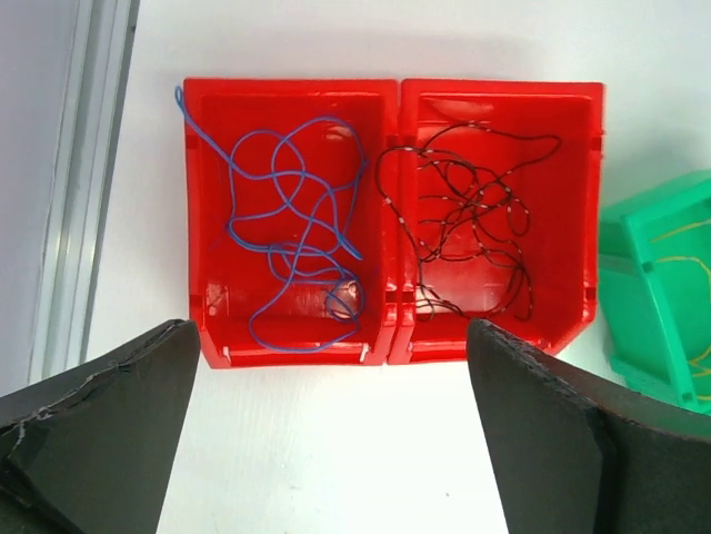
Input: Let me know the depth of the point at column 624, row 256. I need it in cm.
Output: 30.6 centimetres
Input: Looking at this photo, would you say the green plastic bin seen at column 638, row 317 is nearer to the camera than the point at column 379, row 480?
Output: yes
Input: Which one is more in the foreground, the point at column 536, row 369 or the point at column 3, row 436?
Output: the point at column 3, row 436
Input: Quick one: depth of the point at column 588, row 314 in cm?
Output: 29.6 centimetres
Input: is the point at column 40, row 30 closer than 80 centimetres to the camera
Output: yes
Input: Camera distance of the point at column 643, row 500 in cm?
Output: 6.5 centimetres
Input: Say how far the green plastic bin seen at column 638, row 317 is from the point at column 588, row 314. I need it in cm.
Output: 5.4 centimetres
